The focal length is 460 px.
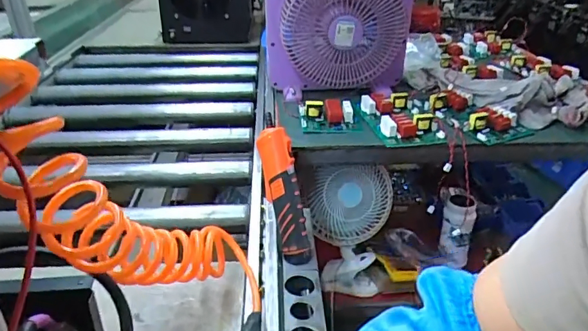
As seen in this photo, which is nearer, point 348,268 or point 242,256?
point 242,256

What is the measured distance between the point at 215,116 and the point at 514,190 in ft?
2.864

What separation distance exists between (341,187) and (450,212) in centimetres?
31.6

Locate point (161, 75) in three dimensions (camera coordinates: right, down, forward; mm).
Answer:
(-358, -242, 1249)

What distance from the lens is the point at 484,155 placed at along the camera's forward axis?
0.872 m

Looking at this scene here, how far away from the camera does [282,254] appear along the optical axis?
0.643 metres

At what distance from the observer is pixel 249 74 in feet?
4.162

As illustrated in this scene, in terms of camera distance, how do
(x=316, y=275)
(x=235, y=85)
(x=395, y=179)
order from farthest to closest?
(x=395, y=179) > (x=235, y=85) > (x=316, y=275)

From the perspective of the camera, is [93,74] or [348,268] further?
[93,74]

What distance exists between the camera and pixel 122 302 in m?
0.392

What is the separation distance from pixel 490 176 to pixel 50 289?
3.870ft

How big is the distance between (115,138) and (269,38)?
379mm

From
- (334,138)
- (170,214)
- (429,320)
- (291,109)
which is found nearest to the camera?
(429,320)

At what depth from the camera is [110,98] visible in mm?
1117

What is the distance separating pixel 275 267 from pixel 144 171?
35.9 centimetres

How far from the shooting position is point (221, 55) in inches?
54.46

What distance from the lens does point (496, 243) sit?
118.3cm

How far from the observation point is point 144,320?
0.529 meters

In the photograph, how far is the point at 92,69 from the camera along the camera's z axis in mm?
1213

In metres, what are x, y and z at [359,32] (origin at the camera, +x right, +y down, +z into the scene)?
(0.133, -0.271, 0.947)

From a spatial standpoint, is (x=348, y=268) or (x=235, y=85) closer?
(x=348, y=268)

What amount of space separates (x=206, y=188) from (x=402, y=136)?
0.379 metres

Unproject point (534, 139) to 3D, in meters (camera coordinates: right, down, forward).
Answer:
(0.456, -0.049, 0.878)
